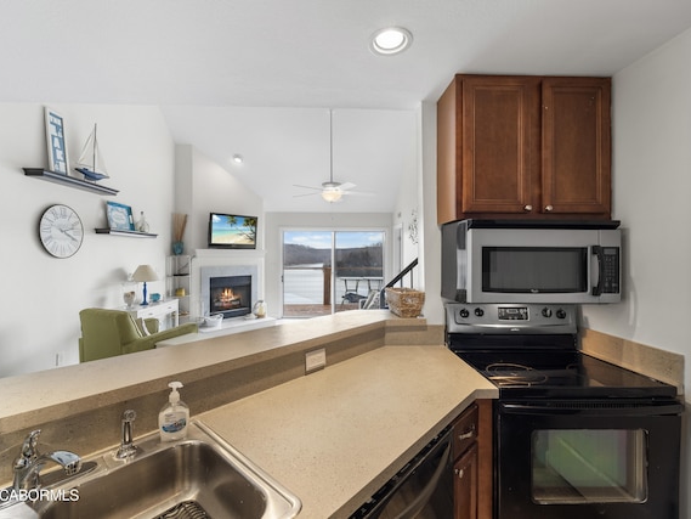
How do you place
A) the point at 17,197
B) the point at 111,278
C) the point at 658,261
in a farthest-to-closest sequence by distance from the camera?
the point at 111,278 > the point at 17,197 > the point at 658,261

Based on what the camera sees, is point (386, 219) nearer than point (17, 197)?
No

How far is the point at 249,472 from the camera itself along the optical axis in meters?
0.78

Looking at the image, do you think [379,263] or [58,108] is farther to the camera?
[379,263]

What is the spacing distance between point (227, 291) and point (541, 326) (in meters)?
5.11

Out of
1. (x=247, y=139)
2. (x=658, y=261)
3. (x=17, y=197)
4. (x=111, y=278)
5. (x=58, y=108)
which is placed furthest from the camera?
(x=247, y=139)

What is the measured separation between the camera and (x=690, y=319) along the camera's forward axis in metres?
1.36

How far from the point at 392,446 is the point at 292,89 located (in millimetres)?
1619

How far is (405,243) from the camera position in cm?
580

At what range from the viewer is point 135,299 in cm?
403

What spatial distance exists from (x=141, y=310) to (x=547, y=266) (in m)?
4.17

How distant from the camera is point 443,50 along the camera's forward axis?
1414mm

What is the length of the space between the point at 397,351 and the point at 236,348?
0.88m

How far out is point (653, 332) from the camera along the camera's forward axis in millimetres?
1504

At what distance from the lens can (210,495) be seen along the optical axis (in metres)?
0.87

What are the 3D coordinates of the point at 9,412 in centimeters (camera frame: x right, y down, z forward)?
(-76, 35, 72)

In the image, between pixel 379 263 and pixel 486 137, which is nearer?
pixel 486 137

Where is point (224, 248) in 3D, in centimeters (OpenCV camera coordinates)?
(-211, -19, 565)

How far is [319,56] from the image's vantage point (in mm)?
1403

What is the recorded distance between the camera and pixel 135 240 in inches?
167

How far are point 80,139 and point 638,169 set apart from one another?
15.3ft

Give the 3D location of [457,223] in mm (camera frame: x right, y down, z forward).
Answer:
(556, -184, 1693)

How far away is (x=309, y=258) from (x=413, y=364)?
18.8ft
